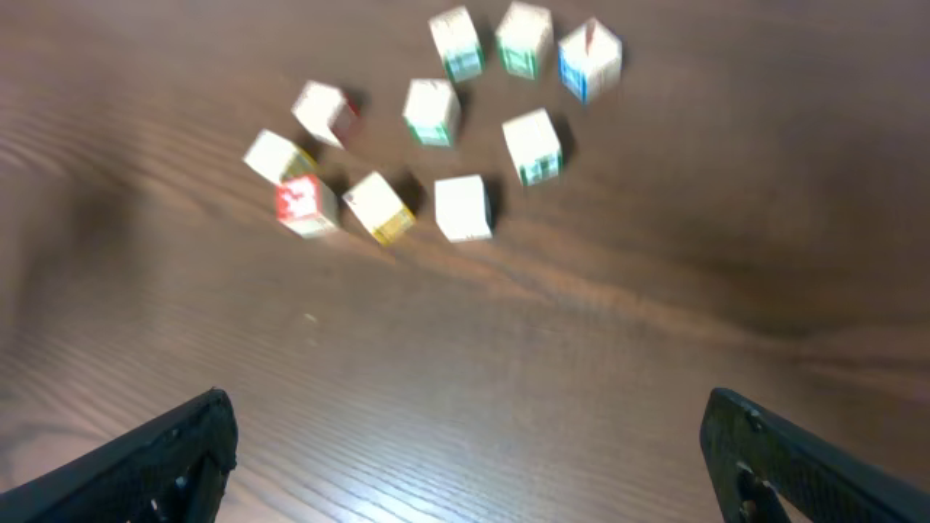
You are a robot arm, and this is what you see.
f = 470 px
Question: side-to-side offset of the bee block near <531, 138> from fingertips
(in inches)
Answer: Right by 1.7 inches.

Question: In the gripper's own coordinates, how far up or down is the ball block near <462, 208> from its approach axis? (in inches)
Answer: Down by 0.9 inches.

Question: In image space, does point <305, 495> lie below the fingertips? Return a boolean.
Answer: True.

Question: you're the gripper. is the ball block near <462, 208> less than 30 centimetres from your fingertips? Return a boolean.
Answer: True

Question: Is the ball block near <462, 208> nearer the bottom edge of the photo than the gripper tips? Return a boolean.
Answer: False.

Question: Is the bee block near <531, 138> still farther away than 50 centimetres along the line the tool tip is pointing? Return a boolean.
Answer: False

